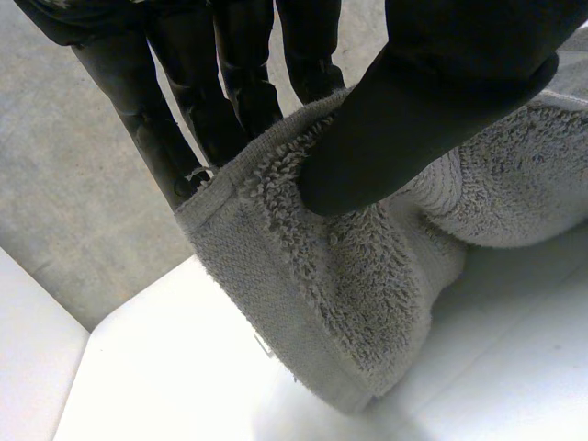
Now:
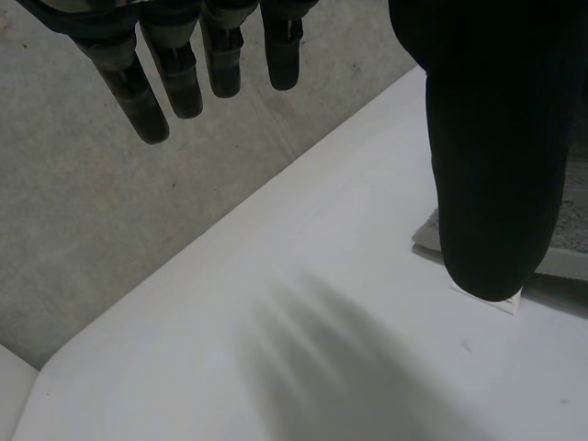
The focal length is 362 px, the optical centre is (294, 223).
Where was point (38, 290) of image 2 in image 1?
[93, 260]
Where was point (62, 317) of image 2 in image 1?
[112, 286]
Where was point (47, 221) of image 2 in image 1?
[107, 199]
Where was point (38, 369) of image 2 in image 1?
[89, 332]
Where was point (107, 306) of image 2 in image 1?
[151, 280]
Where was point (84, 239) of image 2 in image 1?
[136, 217]
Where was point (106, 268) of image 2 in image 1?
[153, 246]
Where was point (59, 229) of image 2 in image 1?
[116, 207]
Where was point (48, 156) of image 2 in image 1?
[113, 141]
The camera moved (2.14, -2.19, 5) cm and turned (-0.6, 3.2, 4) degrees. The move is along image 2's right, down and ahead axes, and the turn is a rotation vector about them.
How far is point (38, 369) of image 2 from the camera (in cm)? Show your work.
In image 1: (89, 332)
Lens distortion: small
Without the rotation = (89, 332) rotated by (0.6, -3.2, -4) degrees = (71, 347)
Shift in x = 71 - 38 = 33 px
Pixels from centre = 71 - 294 = -223 px
Depth = (focal length × move right - pixels from centre × move ahead) / shift = (362 × 2.14 - (-223) × 5) / 33 = (774.68 - (-1115)) / 33 = 1889.68 / 33 = 57.3 cm
